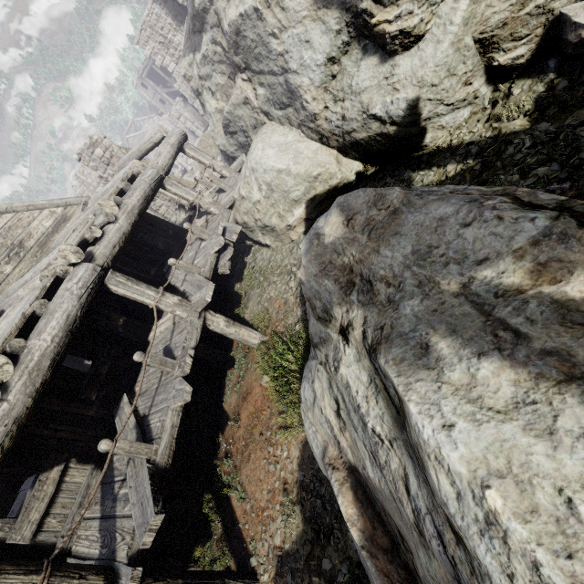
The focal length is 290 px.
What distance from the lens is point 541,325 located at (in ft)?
4.25

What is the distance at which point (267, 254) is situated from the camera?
31.8 feet

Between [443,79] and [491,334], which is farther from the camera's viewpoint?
[443,79]

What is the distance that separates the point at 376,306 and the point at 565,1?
5.82 meters

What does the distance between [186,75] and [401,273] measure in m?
13.2

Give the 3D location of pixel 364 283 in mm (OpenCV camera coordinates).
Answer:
(613, -73, 2469)

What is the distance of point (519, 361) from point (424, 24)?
597cm

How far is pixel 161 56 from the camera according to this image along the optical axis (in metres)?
21.6

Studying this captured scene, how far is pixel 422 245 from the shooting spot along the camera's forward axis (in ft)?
6.60

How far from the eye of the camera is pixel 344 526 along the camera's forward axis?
4266 mm

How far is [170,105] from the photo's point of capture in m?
44.6

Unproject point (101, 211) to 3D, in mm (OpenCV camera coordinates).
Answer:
(-4393, -1865, 6742)

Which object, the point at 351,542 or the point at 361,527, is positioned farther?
the point at 351,542

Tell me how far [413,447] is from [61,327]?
5634 mm

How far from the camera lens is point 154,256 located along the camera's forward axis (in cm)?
1165

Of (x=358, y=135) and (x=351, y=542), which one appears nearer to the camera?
(x=351, y=542)

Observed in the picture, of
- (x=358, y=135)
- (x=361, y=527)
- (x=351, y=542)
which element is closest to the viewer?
(x=361, y=527)

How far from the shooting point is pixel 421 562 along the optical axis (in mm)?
1745

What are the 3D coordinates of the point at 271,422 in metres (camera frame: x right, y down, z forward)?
(-0.45, 2.82, 6.34)

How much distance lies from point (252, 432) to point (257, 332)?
7.80 ft

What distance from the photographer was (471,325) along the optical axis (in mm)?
1503

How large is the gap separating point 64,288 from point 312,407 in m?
4.95

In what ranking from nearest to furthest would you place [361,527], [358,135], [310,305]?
[361,527], [310,305], [358,135]
